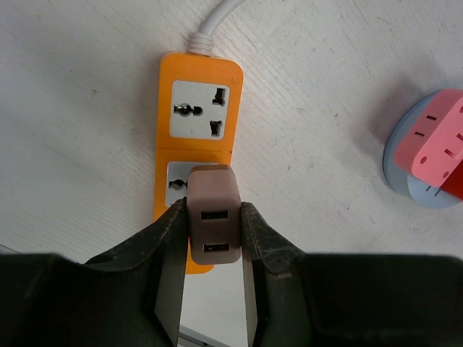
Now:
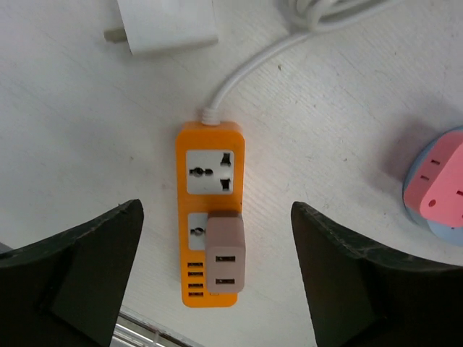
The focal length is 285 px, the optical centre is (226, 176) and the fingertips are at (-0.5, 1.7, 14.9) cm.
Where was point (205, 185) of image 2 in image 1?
[192, 127]
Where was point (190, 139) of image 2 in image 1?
[179, 67]
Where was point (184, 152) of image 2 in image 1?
[170, 82]
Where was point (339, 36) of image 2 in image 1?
out of view
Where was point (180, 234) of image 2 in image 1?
[155, 188]
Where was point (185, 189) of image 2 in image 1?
[167, 130]
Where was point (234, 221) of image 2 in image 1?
[223, 171]
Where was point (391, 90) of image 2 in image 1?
[390, 42]
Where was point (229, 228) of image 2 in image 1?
[219, 179]
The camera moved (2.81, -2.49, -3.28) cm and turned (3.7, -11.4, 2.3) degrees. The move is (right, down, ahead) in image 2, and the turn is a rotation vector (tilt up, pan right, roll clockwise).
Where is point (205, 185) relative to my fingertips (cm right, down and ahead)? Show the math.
Same point in image 1: (192, 127)
Lens distortion: small
With the camera's turn undone = (192, 127) rotated by (-3.7, 11.4, -2.3) degrees = (247, 146)
Parallax in x = 247 - 205 = 42 px
Pixels from centre = 247 - 226 = 21 px
Depth = (focal length * move right - pixels from centre * move ahead) / parallax = (285 * 2.81 - 21 * (-3.28)) / 42 = (800.85 - (-68.88)) / 42 = 869.73 / 42 = 20.7 cm
Right of the camera = (x - centre x) * depth / focal length = (205 - 226) * 20.7 / 285 = -1.5 cm
Down from the camera = (y - centre y) * depth / focal length = (185 - 176) * 20.7 / 285 = 0.7 cm
Offset = (right, down, depth) - fingertips = (-1.5, 0.7, 20.7) - (-0.5, 1.7, 14.9) = (-1.0, -1.0, 5.8) cm
Between the fingers? no
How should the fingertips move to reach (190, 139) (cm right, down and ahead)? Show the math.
Same point in image 1: (179, 67)
Lens distortion: small
With the camera's turn undone = (179, 67) rotated by (-3.7, 11.4, -2.3) degrees = (233, 90)
Parallax in y = 90 - 139 = -49 px
Pixels from centre = 90 - 176 = -86 px
Depth = (focal length * move down - pixels from centre * move ahead) / parallax = (285 * (-2.49) - (-86) * (-3.28)) / (-49) = (-709.65 - 282.08) / (-49) = -991.73 / (-49) = 20.2 cm
Right of the camera = (x - centre x) * depth / focal length = (190 - 226) * 20.2 / 285 = -2.6 cm
Down from the camera = (y - centre y) * depth / focal length = (139 - 176) * 20.2 / 285 = -2.6 cm
Offset = (right, down, depth) - fingertips = (-2.6, -2.6, 20.2) - (-0.5, 1.7, 14.9) = (-2.1, -4.3, 5.3) cm
Between the fingers? no
